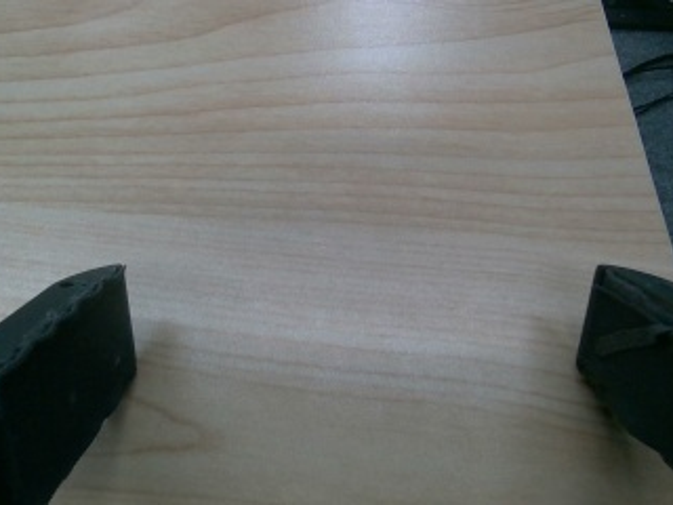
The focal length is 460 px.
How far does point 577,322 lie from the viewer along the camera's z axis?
102 millimetres

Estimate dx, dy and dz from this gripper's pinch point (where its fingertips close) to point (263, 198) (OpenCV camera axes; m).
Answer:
(-0.022, -0.020, 0.001)

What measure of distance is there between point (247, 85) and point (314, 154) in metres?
0.03

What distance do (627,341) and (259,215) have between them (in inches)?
3.08

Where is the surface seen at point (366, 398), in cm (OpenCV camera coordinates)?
(0.6, 3.0, 9.3)

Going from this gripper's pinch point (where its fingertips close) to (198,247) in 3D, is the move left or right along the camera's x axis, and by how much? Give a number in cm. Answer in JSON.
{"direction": "left", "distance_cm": 3.6}

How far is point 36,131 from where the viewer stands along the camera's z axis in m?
0.12

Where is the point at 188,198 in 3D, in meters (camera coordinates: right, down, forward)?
(-0.037, -0.013, 0.113)

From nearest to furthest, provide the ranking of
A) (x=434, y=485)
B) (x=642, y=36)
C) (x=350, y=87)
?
(x=434, y=485), (x=350, y=87), (x=642, y=36)

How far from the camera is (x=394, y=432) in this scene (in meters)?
0.09

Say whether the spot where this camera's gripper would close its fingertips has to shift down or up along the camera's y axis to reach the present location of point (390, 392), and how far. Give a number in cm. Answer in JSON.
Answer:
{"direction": "down", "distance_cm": 2.2}

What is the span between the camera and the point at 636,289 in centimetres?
7.4

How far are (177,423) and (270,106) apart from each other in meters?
0.09

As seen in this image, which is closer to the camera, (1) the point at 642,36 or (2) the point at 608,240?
(2) the point at 608,240

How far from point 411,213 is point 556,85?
2.48 inches

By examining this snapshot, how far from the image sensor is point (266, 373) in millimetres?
94

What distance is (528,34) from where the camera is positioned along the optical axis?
5.64 inches

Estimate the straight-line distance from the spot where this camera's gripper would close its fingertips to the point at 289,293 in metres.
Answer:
0.02

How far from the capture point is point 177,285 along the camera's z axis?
0.10m

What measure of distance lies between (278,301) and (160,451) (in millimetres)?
38

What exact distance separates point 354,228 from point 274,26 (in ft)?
0.25

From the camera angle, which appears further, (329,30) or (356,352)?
(329,30)

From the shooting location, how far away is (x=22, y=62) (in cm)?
13.2

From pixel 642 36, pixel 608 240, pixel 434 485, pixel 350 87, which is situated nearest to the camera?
pixel 434 485

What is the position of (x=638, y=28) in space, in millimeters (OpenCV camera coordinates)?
(721, -537, 1119)

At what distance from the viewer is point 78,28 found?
0.457 ft

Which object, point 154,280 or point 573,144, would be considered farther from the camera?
point 573,144
